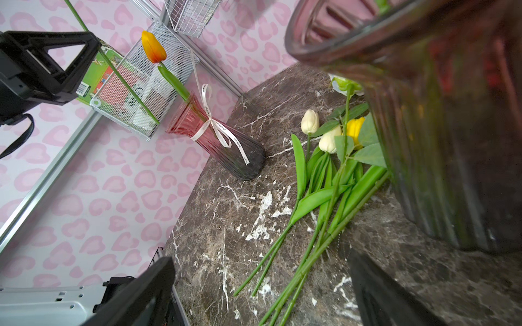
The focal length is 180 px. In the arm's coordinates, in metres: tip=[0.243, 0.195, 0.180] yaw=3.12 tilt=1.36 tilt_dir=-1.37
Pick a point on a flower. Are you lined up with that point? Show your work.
Flower: pixel (310, 118)
Where the gripper would land if lowered vertically: (383, 316)
Offset right in the image ≈ 0.010 m, ignoring height (the point only appears left of the landing spot because of the viewpoint)
Offset up in the image ≈ 0.278 m
Image right, in the arm's axes = (cos(yaw), sin(yaw)) = (cos(3.12), sin(3.12)) = (-1.000, 0.022)
Image up, in the arm's axes = (-sin(yaw), cos(yaw)) = (-0.022, -1.000)
Move = offset right × image right + offset up × image up = 0.010 × (-1.000, 0.022) + 0.278 × (-0.022, -1.000) = (-0.016, -0.278) m
Target = tip + move = (0.243, 0.195) + (-0.016, -0.278) = (0.227, -0.083) m
Distance to move = √((-0.016)² + (-0.278)²) = 0.278 m
Lined up (within 0.02 m)? 0.278 ≥ 0.02, so no
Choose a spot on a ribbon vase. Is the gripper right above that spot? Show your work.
Ribbon vase: pixel (234, 150)
Where the gripper would land if lowered vertically: (383, 316)
Offset right in the image ≈ -0.152 m
Offset up in the image ≈ 0.277 m
Image right, in the arm's axes = (cos(yaw), sin(yaw)) = (cos(3.12), sin(3.12)) = (-1.000, 0.022)
Image up, in the arm's axes = (-sin(yaw), cos(yaw)) = (-0.022, -1.000)
Move = offset right × image right + offset up × image up = -0.152 × (-1.000, 0.022) + 0.277 × (-0.022, -1.000) = (0.146, -0.280) m
Target = tip + move = (0.243, 0.195) + (0.146, -0.280) = (0.389, -0.085) m
Distance to move = √(0.146² + (-0.280)²) = 0.316 m
Lined up (within 0.02 m)? 0.316 ≥ 0.02, so no
